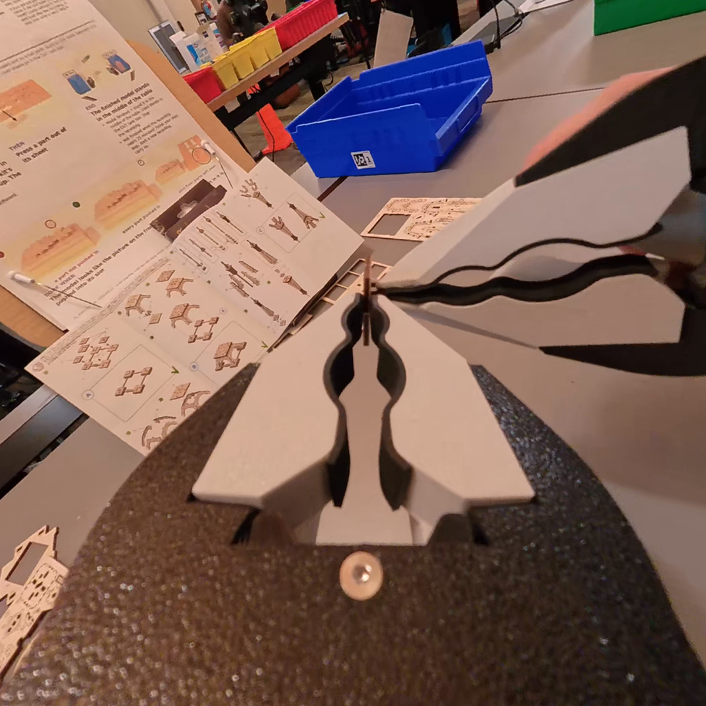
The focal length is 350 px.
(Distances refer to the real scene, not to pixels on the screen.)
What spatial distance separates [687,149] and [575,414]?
0.662 ft

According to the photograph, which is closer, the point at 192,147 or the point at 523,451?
the point at 523,451

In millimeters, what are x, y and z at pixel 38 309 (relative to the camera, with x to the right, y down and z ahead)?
(-326, -47, 373)

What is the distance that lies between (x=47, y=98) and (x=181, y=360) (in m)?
0.319

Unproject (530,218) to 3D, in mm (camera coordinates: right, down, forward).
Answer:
(57, -43, 106)

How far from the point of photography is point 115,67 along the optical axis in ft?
1.322

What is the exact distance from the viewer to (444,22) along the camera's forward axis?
2769 millimetres

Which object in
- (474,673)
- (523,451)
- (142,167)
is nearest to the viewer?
(474,673)

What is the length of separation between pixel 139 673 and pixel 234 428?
0.041 m

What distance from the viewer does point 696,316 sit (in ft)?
0.338

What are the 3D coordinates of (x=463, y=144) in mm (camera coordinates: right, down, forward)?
(182, -343, 547)

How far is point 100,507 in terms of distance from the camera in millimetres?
367

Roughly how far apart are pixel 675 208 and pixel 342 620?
0.145 meters

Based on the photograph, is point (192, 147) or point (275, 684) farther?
point (192, 147)

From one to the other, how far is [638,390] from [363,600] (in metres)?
0.275

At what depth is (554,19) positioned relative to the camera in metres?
0.758

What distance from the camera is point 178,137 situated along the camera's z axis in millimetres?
435

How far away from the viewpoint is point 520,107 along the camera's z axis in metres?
0.555

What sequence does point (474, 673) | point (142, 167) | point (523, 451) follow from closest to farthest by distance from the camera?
point (474, 673)
point (523, 451)
point (142, 167)

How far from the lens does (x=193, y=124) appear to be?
444mm

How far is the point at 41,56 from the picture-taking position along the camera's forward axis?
0.374m

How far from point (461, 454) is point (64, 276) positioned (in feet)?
1.527

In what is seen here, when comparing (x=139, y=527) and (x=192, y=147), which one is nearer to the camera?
(x=139, y=527)
